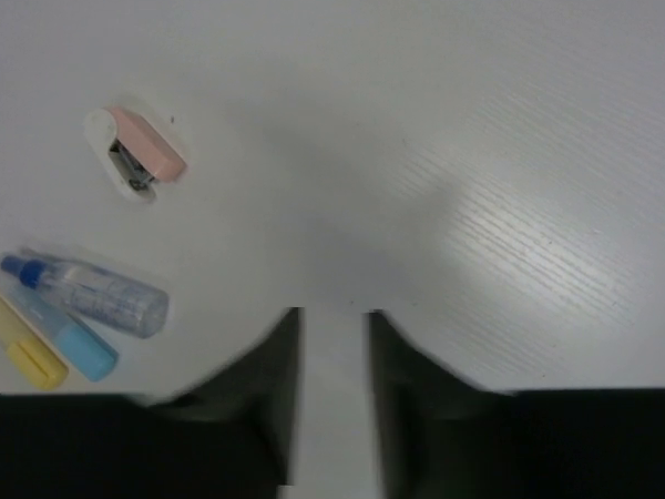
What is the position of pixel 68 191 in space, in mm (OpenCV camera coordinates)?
(-199, -44, 330)

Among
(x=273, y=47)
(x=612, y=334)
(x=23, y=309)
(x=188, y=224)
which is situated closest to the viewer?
(x=612, y=334)

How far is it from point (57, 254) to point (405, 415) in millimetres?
353

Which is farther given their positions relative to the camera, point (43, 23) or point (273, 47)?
point (43, 23)

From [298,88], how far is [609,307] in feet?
0.765

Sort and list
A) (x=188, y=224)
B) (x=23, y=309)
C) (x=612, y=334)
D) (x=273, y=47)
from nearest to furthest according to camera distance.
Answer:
(x=612, y=334)
(x=273, y=47)
(x=188, y=224)
(x=23, y=309)

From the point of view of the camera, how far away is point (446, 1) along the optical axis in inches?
10.13

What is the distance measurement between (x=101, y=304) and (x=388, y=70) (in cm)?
24.7

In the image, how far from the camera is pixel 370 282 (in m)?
0.283

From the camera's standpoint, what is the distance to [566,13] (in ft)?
0.797

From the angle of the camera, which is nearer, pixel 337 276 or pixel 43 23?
pixel 337 276

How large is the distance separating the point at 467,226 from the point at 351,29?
0.466 ft

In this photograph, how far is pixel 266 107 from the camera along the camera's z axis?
0.947 feet

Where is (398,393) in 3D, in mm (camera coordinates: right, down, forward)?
(12, 26, 77)

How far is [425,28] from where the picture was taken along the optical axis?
0.261 meters

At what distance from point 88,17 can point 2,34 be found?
0.075 meters

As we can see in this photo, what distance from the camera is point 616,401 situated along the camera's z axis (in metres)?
0.033

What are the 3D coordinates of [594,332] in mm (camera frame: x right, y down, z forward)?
(157, 49, 255)

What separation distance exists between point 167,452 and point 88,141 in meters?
0.306

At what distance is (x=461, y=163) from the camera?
264 mm

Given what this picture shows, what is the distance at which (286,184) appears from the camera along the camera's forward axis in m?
0.290

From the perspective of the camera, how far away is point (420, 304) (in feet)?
0.910

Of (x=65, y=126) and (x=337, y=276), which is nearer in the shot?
(x=337, y=276)
